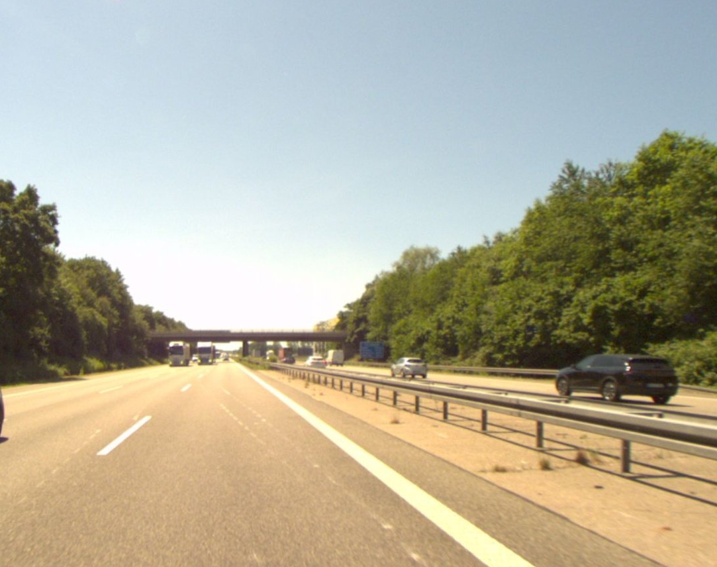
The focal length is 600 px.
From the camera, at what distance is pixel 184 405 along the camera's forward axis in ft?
61.8

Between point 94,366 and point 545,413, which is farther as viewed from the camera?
point 94,366

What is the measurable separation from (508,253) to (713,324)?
90.5ft

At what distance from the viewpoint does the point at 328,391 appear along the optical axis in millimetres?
24523

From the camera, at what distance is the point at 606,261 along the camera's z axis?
2087 inches

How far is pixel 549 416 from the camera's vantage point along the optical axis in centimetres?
878

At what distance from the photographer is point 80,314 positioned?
60549 mm

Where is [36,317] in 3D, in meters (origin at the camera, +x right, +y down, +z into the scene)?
(-28.19, 2.74, 47.86)

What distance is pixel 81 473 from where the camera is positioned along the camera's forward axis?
774 centimetres

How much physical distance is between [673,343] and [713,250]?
6.01 m

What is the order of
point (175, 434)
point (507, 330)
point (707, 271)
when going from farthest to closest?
point (507, 330), point (707, 271), point (175, 434)

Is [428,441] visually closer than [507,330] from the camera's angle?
Yes

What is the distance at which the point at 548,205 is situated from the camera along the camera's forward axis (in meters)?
66.7

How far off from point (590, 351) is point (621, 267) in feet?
25.9

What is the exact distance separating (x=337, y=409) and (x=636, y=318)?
35.9 m

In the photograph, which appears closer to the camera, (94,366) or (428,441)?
(428,441)

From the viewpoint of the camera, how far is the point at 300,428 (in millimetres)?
12748

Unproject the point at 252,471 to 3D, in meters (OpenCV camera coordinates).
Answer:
(-1.52, 2.64, 8.08)

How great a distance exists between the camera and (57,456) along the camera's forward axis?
911 cm

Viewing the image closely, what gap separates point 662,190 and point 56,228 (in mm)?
46555

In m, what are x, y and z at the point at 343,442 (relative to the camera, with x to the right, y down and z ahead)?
(-0.37, 2.90, 10.91)

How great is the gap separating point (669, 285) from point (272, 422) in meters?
39.3

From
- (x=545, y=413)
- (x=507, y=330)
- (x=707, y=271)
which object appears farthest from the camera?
(x=507, y=330)
